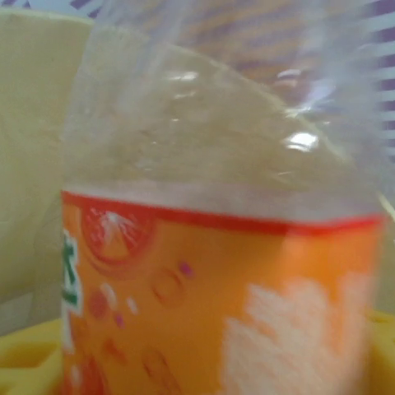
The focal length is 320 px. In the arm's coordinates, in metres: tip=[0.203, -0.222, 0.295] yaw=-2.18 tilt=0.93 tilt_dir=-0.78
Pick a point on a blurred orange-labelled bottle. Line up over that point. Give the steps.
Blurred orange-labelled bottle: at (222, 280)
Where the gripper would land: (223, 320)
Gap right in the picture ≈ -0.011 m
Gap up in the picture ≈ 0.001 m
Picture right, in the arm's axes = (cos(yaw), sin(yaw)) = (cos(-2.18), sin(-2.18)) = (-0.572, -0.820)
Picture up, in the arm's axes = (-sin(yaw), cos(yaw)) = (0.820, -0.572)
Move = gap right × picture right + gap up × picture up = -0.011 × (-0.572, -0.820) + 0.001 × (0.820, -0.572) = (0.007, 0.008) m
Goal = tip + move = (0.203, -0.222) + (0.007, 0.008) = (0.210, -0.214) m
Length of the move = √(0.007² + 0.008²) = 0.011 m
Lined up to begin with (within 0.02 m)? 0.011 < 0.02, so yes
